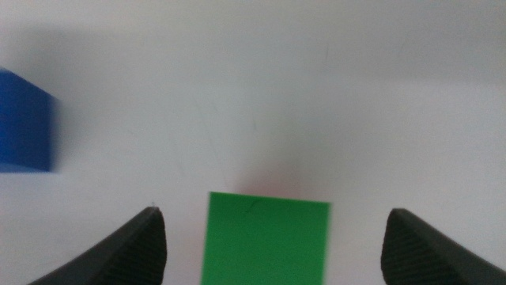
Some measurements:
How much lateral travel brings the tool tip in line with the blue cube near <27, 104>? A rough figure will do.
Left 14 cm.
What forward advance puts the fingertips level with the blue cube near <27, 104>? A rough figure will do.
11 cm.
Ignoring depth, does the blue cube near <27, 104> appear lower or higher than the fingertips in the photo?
Higher.
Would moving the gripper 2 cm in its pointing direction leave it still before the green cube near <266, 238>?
No.
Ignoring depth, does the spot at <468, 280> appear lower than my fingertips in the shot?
Yes.
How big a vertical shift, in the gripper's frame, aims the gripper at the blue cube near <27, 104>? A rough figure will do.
Up 2 cm.
